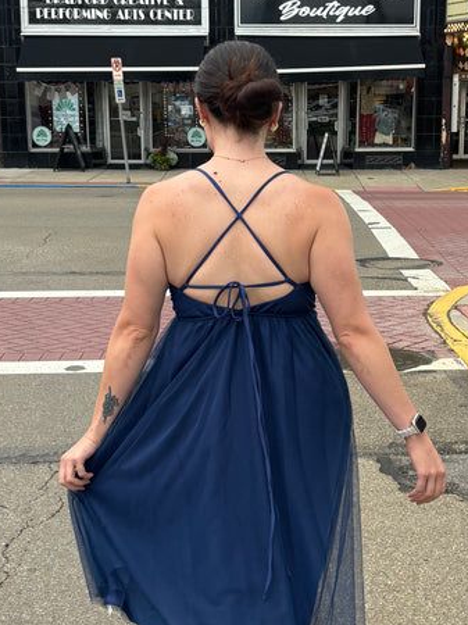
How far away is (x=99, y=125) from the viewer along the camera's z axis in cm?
2707

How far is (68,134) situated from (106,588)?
2465 centimetres

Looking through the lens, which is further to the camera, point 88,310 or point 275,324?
point 88,310

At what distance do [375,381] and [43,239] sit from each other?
37.5 ft

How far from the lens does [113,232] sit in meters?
14.3

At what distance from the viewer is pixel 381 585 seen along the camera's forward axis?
4163 mm

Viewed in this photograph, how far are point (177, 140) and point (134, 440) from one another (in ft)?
80.8

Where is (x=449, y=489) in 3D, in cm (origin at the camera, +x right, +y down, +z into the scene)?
(107, 88, 522)

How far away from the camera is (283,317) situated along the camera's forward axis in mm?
2597

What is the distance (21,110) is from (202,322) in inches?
983

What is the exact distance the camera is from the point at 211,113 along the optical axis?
261cm

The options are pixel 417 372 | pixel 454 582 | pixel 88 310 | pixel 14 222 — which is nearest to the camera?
pixel 454 582

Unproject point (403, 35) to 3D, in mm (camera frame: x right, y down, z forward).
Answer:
(4058, -6604, 25634)

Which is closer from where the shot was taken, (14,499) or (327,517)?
(327,517)

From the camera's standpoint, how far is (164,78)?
25.8 m

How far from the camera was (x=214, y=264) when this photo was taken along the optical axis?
256 cm

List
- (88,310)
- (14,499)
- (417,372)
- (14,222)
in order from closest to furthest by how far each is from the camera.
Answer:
(14,499) < (417,372) < (88,310) < (14,222)

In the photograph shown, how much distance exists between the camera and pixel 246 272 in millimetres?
2555

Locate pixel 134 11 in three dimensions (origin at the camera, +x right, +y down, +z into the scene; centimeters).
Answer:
(-235, -710, 2565)

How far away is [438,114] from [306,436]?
81.8ft

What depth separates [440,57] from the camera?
26.2 m

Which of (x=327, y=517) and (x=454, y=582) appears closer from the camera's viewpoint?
(x=327, y=517)

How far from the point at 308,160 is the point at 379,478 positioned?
21.8 meters
